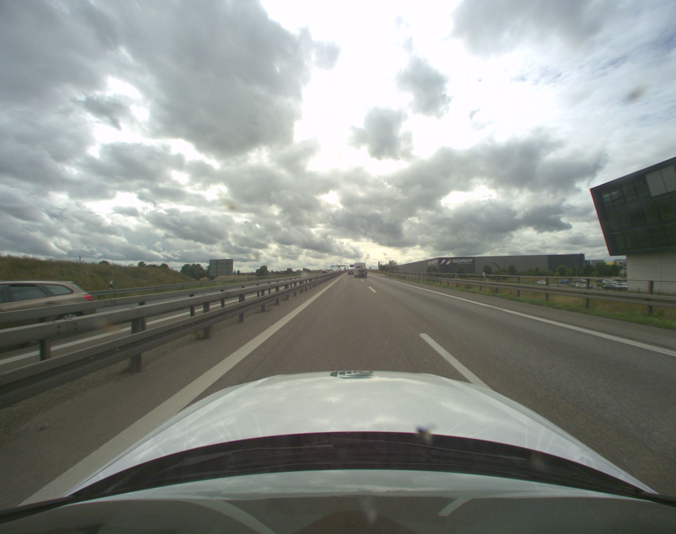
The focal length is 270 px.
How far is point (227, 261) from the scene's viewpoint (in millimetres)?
46388

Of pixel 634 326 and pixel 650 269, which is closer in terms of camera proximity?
pixel 634 326

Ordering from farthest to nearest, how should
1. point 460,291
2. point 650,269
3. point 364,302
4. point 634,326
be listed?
point 650,269 > point 460,291 > point 364,302 > point 634,326

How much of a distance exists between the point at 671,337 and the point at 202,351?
9757 mm

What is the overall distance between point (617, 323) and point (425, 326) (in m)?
5.16

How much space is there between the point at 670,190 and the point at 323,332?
2892 inches

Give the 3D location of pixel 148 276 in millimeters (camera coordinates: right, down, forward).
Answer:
(-29878, 1478, 43476)

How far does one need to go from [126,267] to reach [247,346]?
4691 cm

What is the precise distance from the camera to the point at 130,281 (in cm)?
3785

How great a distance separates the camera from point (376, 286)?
23.3 meters

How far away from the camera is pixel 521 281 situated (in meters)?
13.2

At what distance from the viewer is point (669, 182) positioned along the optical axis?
149 feet

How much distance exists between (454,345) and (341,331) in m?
2.63

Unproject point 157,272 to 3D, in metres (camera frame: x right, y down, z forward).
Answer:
(-31.36, 0.91, 47.84)

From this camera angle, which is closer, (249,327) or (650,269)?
(249,327)

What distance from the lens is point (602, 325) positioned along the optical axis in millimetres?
6539

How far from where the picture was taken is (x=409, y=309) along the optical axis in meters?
9.95

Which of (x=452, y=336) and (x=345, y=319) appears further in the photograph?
(x=345, y=319)

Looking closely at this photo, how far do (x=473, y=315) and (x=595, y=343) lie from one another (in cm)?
335

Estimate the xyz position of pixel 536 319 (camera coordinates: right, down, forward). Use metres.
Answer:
(5.88, 1.52, 7.59)

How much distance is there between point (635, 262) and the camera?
5676cm

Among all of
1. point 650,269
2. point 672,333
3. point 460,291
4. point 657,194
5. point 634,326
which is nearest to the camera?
point 672,333

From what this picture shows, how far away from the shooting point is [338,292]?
701 inches
